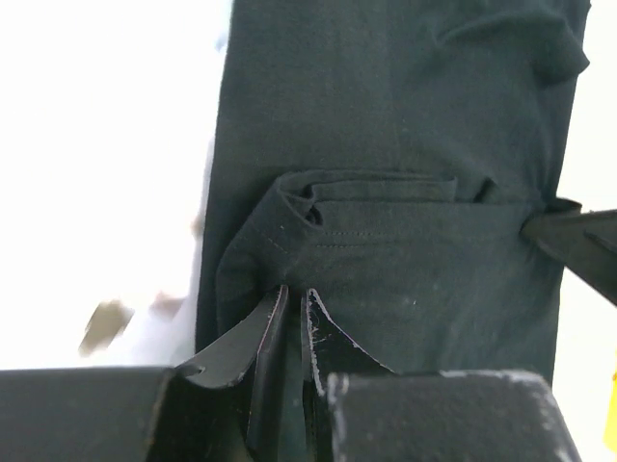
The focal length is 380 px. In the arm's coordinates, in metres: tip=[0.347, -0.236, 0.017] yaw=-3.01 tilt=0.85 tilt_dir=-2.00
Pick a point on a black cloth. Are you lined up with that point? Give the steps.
Black cloth: pixel (392, 132)
Where the gripper would land if lowered vertically: (286, 291)
Offset right in the picture ≈ 0.052 m
Offset up in the picture ≈ 0.067 m
Picture right, in the arm's axes = (cos(yaw), sin(yaw)) = (cos(-3.01), sin(-3.01)) = (-0.991, -0.131)
Picture up, in the arm's axes = (-sin(yaw), cos(yaw)) = (0.131, -0.991)
Move = offset right × picture right + offset up × picture up = 0.052 × (-0.991, -0.131) + 0.067 × (0.131, -0.991) = (-0.043, -0.073) m
Target = tip + move = (0.347, -0.236) + (-0.043, -0.073) = (0.304, -0.309) m
Length of the move = √((-0.043)² + (-0.073)²) = 0.085 m
Lined up (within 0.02 m)? 0.085 ≥ 0.02, so no
